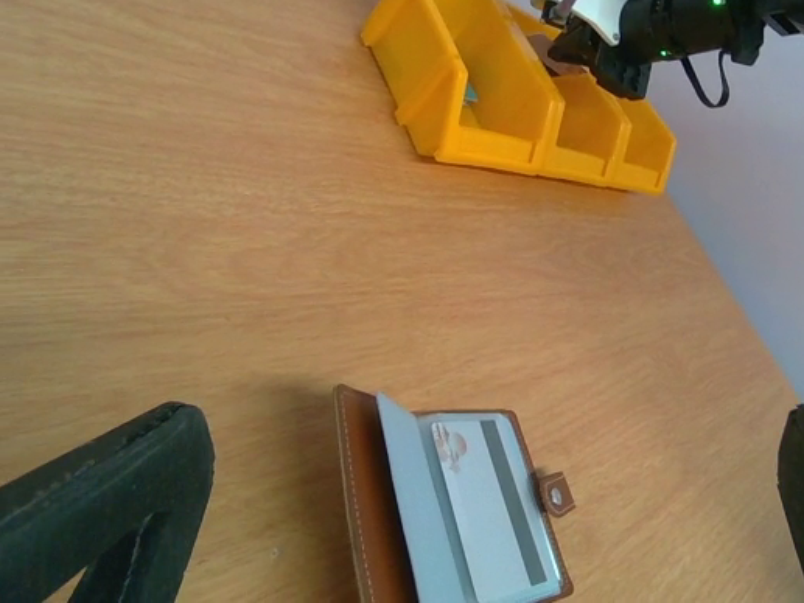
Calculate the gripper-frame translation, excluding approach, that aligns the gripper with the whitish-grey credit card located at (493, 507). 0.2 cm to the left, 19.4 cm down.
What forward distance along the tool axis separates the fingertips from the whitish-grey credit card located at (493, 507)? 14.6 cm.
